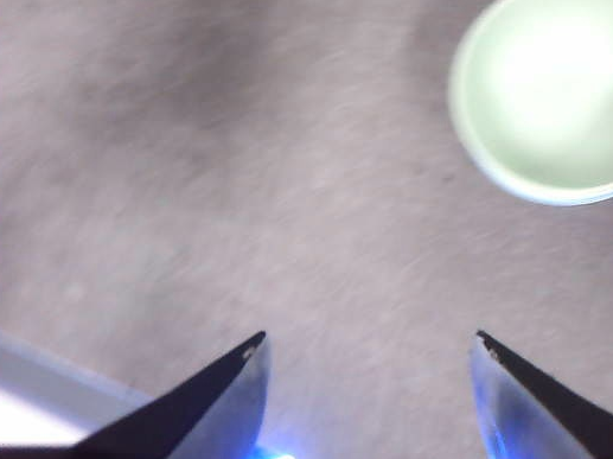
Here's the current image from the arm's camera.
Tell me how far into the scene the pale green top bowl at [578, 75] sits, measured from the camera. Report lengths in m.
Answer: Approx. 0.379m.
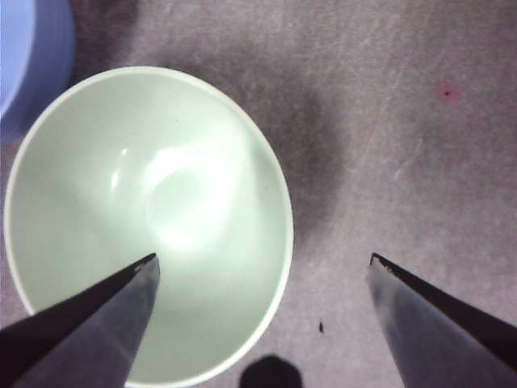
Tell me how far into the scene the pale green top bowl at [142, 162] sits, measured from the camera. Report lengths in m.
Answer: Approx. 0.205m.
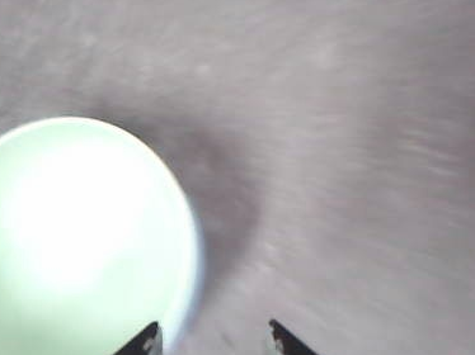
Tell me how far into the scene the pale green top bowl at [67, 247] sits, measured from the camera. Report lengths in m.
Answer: Approx. 0.341m.
